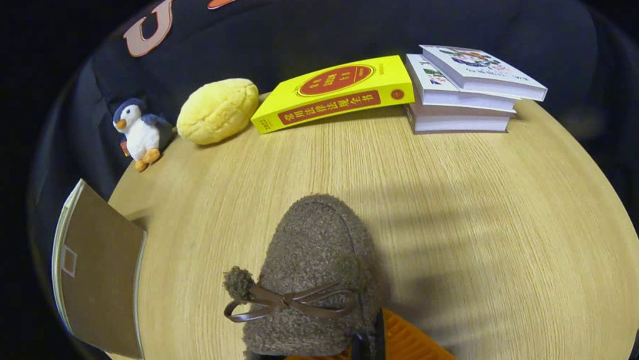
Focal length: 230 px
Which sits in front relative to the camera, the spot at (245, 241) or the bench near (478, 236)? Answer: bench near (478, 236)
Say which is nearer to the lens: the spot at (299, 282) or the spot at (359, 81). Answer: spot at (299, 282)
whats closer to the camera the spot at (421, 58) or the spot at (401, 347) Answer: spot at (401, 347)
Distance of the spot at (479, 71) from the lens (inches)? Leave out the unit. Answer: 9.4
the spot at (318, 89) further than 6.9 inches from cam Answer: Yes.
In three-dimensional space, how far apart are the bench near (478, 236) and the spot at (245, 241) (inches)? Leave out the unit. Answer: 9.7
